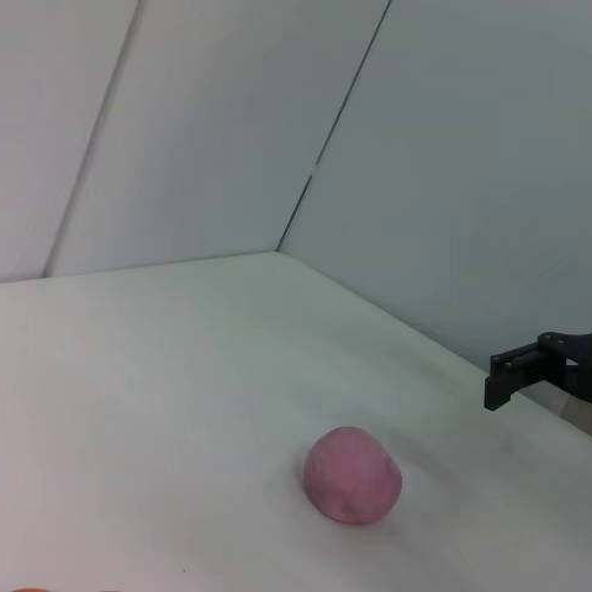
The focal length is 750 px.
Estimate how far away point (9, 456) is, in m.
0.394
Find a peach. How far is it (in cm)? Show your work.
Position in the image: (354, 474)
Opposite edges: (321, 439), (380, 519)
Size in pixels = sqrt((380 - 321)**2 + (519 - 439)**2) = 99 px
Actual size ~ 6.1 cm
Distance = focal length * actual size / size in pixels = 750 * 6.1 / 99 = 46.2 cm
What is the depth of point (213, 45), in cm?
62.9
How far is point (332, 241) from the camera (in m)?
0.924
